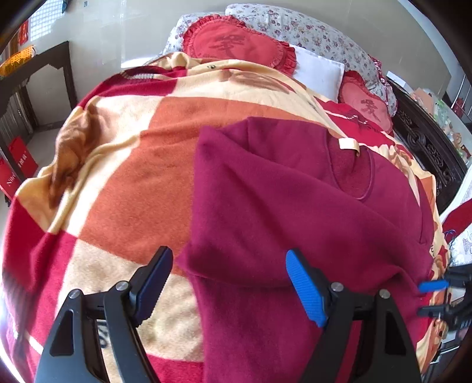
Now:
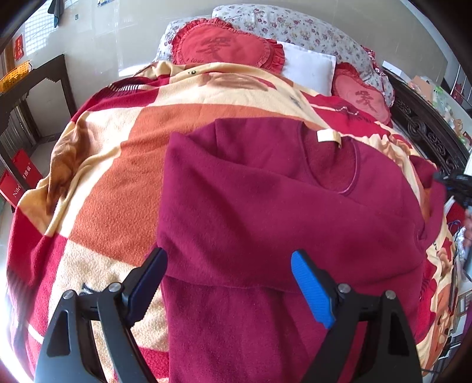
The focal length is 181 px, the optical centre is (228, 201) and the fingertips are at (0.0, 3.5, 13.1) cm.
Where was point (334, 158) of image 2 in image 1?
[353, 165]
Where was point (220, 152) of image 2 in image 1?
[252, 151]
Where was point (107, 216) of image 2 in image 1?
[129, 214]
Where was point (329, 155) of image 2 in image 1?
[350, 162]
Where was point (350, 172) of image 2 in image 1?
[366, 180]
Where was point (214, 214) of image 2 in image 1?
[251, 212]
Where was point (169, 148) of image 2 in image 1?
[199, 141]
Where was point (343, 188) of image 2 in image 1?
[360, 194]
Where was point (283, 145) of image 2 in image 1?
[311, 149]
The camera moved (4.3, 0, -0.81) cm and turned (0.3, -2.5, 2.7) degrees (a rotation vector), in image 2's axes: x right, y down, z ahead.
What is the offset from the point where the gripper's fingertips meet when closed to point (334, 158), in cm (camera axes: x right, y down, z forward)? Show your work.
Same point in image 1: (353, 165)
Lens distortion: too large to triangulate
Depth by eye ≈ 21.4 cm
Right of the camera ≈ 14.6 cm
Down from the camera ≈ -6.0 cm
Offset = (right, down, depth) - fingertips = (14.6, -6.0, 21.4) - (0.0, 3.5, 13.1) = (14.6, -9.5, 8.3) cm
If I closed now, would that point be between the fingertips? no
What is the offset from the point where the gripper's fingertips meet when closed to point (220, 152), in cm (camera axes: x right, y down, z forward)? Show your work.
Same point in image 1: (252, 151)
Lens distortion: small
Without the rotation = (252, 151) rotated by (-0.3, 2.5, -2.7) degrees = (258, 150)
Disparity in x = 258 - 220 = 38 px
Pixels from centre = 258 - 228 = 30 px
Depth = (focal length × move right - pixels from centre × move ahead) / disparity = (181 × 4.3 - 30 × (-0.81)) / 38 = (778.3 - (-24.3)) / 38 = 802.6 / 38 = 21.1 cm
Right of the camera ≈ -0.9 cm
Down from the camera ≈ -5.9 cm
Offset = (right, down, depth) - fingertips = (-0.9, -5.9, 21.1) - (0.0, 3.5, 13.1) = (-0.9, -9.4, 8.0) cm
If I closed now, would that point be between the fingertips? no
